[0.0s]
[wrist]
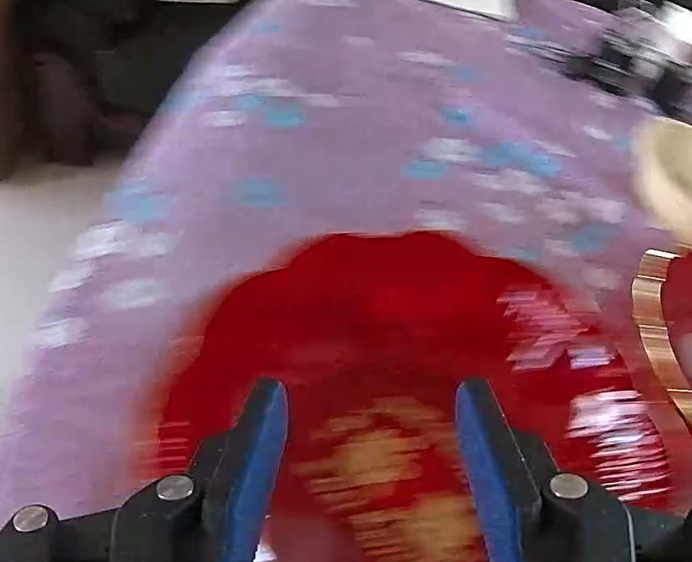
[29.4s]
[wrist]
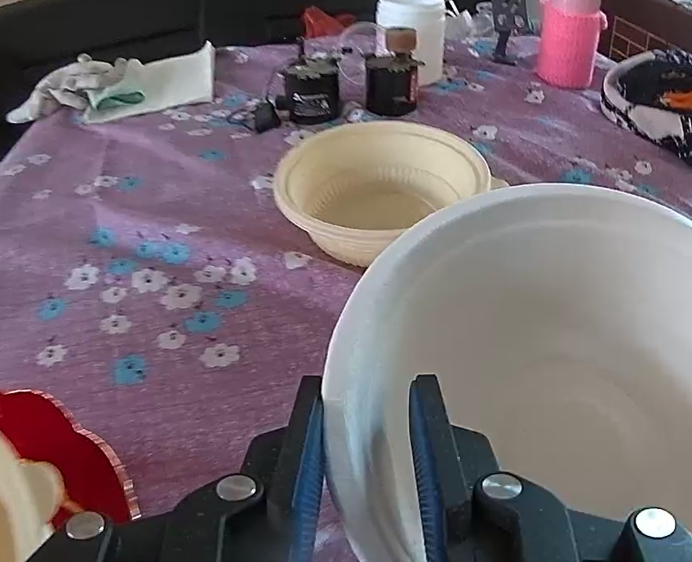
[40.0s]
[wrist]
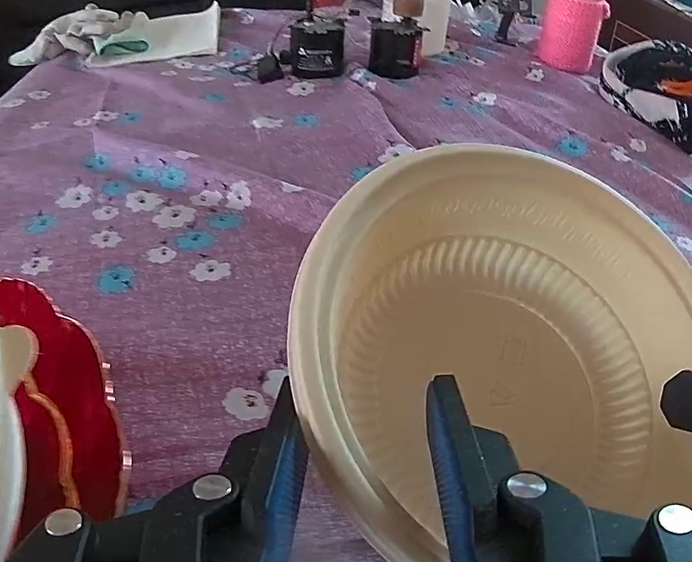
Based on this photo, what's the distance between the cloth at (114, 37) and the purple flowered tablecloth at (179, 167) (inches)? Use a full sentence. Going straight from the cloth at (114, 37) to the purple flowered tablecloth at (179, 167) covers 14.3 inches.
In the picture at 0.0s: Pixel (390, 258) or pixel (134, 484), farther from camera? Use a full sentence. Depth comparison of pixel (390, 258) and pixel (134, 484): the farther is pixel (390, 258).
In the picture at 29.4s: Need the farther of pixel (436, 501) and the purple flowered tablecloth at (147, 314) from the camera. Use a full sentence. Comparing pixel (436, 501) with the purple flowered tablecloth at (147, 314), the object at greater depth is the purple flowered tablecloth at (147, 314).
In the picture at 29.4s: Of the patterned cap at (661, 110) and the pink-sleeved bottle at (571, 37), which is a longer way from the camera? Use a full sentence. Of the patterned cap at (661, 110) and the pink-sleeved bottle at (571, 37), the one with the larger depth is the pink-sleeved bottle.
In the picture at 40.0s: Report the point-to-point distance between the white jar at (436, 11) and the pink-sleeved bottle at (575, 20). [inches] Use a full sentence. The segment joining the white jar at (436, 11) and the pink-sleeved bottle at (575, 20) has a length of 7.5 inches.
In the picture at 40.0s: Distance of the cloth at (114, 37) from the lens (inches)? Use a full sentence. The camera sees the cloth at (114, 37) at a depth of 21.4 inches.
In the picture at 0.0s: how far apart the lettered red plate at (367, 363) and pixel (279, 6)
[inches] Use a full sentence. A string stretched from the lettered red plate at (367, 363) to pixel (279, 6) would measure 14.7 inches.
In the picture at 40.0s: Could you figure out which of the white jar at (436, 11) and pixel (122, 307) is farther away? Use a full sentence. Comparing how far the white jar at (436, 11) and pixel (122, 307) are from the camera, the farther is the white jar at (436, 11).
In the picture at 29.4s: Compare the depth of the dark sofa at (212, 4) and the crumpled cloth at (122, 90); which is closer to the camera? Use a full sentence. Comparing the dark sofa at (212, 4) and the crumpled cloth at (122, 90), the smaller distance from the camera belongs to the crumpled cloth.
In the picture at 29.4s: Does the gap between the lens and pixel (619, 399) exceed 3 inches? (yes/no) Yes
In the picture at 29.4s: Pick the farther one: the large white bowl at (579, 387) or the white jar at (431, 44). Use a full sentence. As for the large white bowl at (579, 387) and the white jar at (431, 44), the farther away is the white jar.
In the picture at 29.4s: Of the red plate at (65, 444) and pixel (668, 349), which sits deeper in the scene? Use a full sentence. As for the red plate at (65, 444) and pixel (668, 349), the farther away is the red plate at (65, 444).
